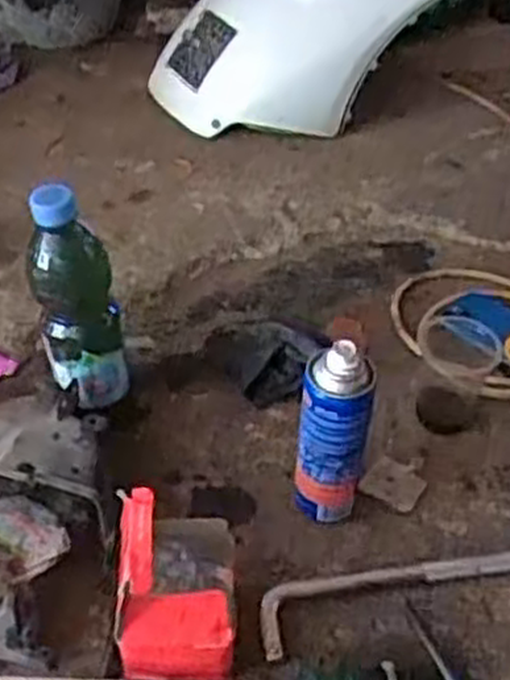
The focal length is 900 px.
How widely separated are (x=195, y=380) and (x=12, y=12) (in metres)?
0.726

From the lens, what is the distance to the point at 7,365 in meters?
0.868

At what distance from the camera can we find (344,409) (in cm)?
65.0

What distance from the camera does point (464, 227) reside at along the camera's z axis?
3.433 feet

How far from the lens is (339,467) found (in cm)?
69.3

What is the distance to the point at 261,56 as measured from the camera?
3.717ft

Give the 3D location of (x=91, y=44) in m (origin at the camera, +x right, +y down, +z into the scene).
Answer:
(-0.238, -0.432, 1.305)

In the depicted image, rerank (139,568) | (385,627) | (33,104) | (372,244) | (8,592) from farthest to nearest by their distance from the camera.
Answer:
(33,104) > (372,244) > (385,627) > (8,592) > (139,568)

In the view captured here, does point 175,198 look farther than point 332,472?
Yes

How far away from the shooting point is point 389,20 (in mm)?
1104

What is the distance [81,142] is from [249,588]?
63.2 centimetres

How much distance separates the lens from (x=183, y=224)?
1001 mm

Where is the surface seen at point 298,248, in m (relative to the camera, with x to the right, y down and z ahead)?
(0.048, -0.102, 1.000)

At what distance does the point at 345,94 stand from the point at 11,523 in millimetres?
765

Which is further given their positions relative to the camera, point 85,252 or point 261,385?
point 261,385

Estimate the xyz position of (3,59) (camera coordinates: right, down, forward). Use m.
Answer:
(-0.360, -0.401, 1.280)

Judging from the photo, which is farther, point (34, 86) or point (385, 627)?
point (34, 86)

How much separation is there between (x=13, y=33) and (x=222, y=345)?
2.428 feet

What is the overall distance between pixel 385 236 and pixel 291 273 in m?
0.131

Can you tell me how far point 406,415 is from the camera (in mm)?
827

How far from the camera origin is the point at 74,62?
4.114ft

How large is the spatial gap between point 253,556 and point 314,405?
143 millimetres

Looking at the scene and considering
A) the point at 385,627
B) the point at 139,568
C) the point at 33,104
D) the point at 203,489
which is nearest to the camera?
the point at 139,568
